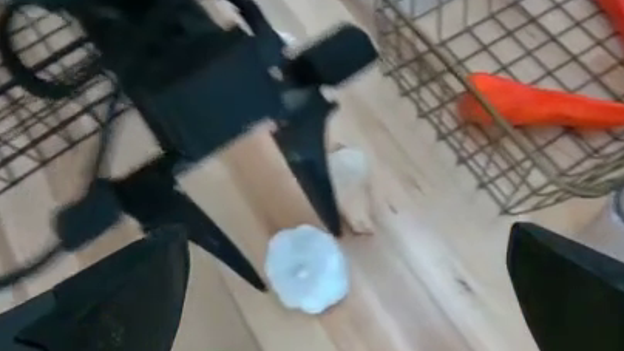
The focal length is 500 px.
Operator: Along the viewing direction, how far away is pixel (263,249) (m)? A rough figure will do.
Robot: Roughly 0.38 m.
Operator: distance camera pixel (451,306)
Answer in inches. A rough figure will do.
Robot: About 14 in from the camera.
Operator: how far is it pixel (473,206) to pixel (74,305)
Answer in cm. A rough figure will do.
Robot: Best guess: 36 cm.
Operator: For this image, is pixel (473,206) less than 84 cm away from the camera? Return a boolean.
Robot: True
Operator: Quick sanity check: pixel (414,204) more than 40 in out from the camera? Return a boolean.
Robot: False
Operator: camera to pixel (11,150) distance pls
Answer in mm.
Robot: Roughly 433 mm from the viewpoint.
